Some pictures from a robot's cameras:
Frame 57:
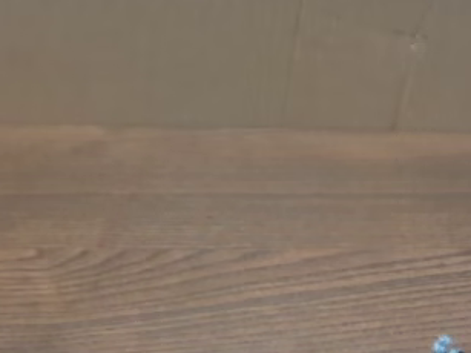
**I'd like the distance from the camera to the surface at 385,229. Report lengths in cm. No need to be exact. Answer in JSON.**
{"answer_cm": 45}

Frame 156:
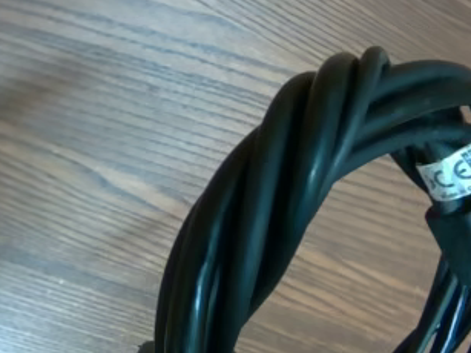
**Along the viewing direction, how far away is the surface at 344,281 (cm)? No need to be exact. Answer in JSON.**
{"answer_cm": 41}

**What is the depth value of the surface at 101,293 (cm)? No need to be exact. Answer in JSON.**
{"answer_cm": 34}

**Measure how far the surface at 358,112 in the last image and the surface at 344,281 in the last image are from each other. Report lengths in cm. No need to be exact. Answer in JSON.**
{"answer_cm": 34}

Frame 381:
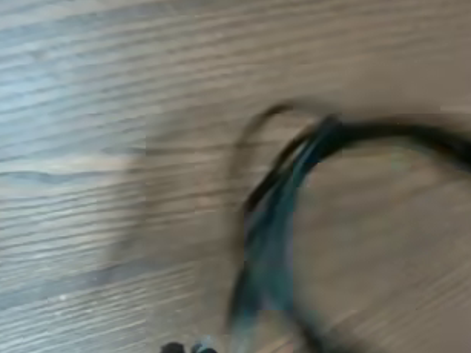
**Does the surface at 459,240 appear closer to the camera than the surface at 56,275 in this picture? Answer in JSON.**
{"answer": false}

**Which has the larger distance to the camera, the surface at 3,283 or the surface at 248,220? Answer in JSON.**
{"answer": "surface at 248,220"}

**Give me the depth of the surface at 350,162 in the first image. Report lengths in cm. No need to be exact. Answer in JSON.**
{"answer_cm": 57}

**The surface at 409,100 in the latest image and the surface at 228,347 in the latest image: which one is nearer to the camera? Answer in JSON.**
{"answer": "surface at 228,347 in the latest image"}

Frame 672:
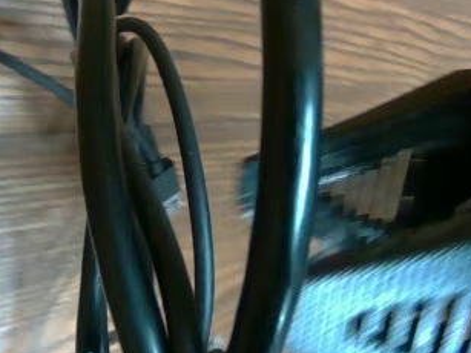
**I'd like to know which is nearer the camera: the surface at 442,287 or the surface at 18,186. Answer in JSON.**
{"answer": "surface at 442,287"}

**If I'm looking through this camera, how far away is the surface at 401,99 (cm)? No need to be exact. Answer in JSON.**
{"answer_cm": 15}

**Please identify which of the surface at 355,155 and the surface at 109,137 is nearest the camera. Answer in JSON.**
{"answer": "surface at 109,137"}

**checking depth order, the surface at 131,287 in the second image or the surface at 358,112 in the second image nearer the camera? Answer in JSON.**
{"answer": "surface at 358,112 in the second image"}

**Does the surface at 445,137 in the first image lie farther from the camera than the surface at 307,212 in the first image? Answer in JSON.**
{"answer": true}

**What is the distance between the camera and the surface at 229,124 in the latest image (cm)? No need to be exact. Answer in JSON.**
{"answer_cm": 27}

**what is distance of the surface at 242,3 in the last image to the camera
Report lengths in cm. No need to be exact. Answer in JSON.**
{"answer_cm": 26}

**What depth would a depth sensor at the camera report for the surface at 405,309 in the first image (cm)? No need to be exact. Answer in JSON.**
{"answer_cm": 36}

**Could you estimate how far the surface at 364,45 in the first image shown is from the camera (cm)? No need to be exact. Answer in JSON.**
{"answer_cm": 61}

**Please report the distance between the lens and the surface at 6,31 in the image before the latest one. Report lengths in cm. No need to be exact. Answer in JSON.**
{"answer_cm": 26}

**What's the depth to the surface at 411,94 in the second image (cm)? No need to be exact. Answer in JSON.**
{"answer_cm": 9}

